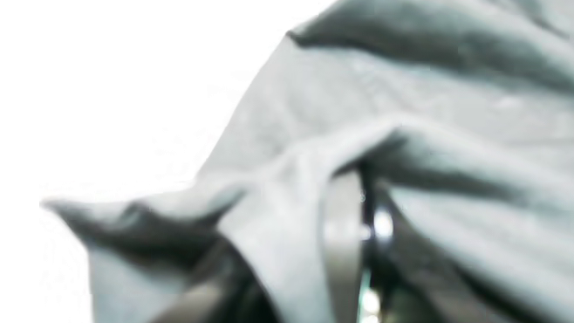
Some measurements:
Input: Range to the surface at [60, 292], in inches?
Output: 10.0 in
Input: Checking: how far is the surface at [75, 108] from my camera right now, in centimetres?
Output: 27.5 cm
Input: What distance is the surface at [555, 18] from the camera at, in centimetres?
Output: 20.4 cm
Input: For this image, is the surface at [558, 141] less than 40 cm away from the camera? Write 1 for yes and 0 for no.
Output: 1
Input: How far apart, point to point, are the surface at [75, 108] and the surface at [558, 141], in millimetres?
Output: 244 mm
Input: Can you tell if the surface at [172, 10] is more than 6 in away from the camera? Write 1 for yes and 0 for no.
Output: 1
